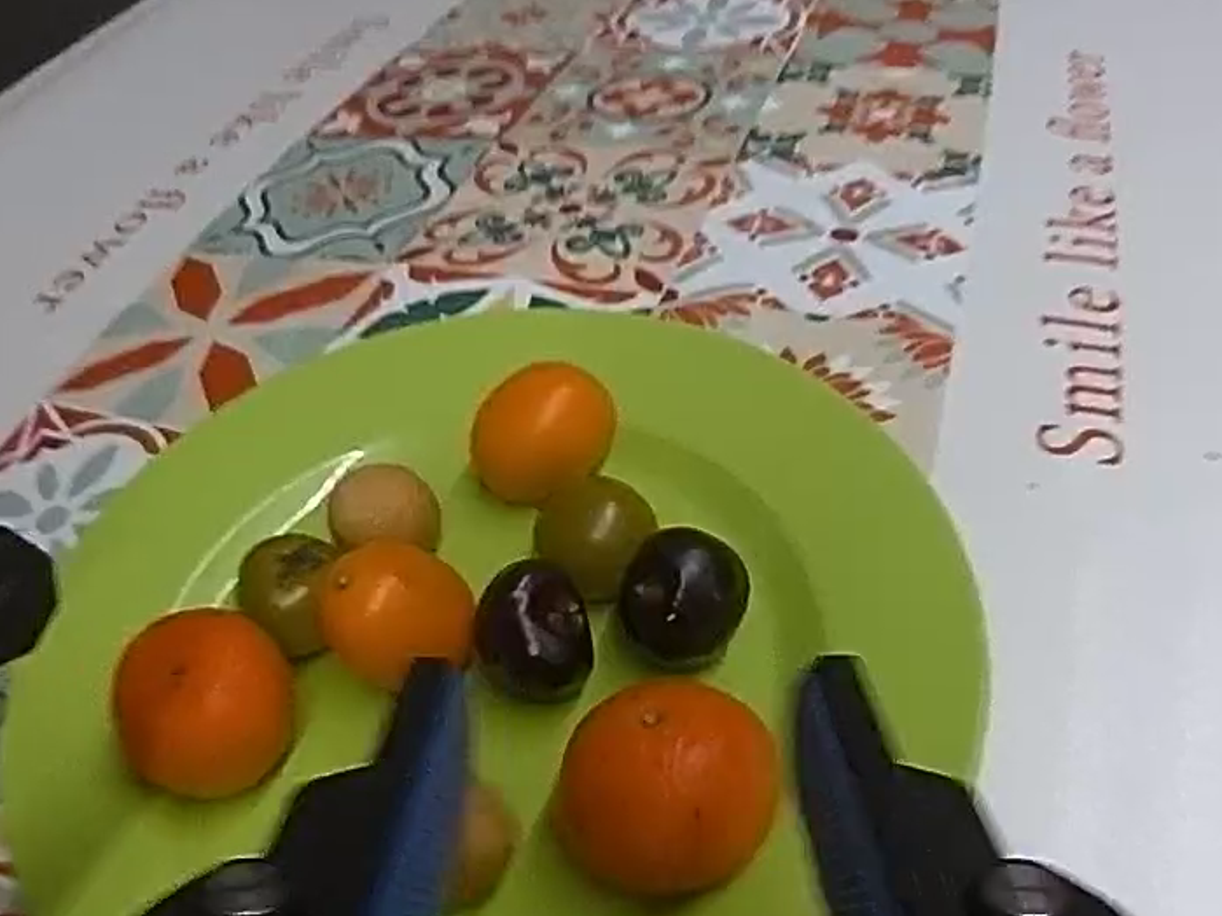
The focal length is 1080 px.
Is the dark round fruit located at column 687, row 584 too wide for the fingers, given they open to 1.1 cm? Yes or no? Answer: Yes
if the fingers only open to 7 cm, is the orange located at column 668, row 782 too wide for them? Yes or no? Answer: No
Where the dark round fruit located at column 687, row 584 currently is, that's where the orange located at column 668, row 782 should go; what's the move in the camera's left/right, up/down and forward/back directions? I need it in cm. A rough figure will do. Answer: 1 cm to the right, 3 cm up and 4 cm forward
